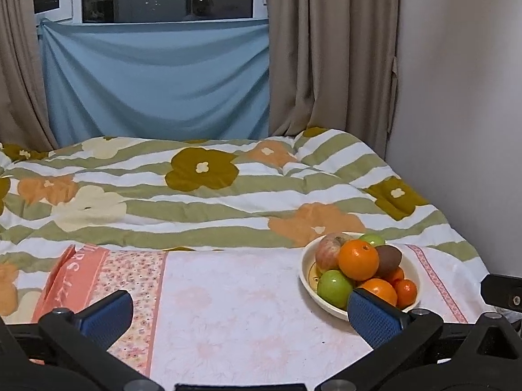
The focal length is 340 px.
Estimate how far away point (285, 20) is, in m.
1.228
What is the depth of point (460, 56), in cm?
95.6
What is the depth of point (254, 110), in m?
1.667
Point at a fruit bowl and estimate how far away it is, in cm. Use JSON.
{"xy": [408, 264], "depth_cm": 49.8}
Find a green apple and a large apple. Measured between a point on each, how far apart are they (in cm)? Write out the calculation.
Green apple: pixel (333, 286), depth ≈ 42.9 cm
Large apple: pixel (328, 248), depth ≈ 47.6 cm
Difference in the image plane ≈ 4.7 cm
Depth difference = 47.6 − 42.9 = 4.7 cm
Distance = √(difference in the image plane² + depth difference²) = √(4.7² + 4.7²) = 6.6 cm
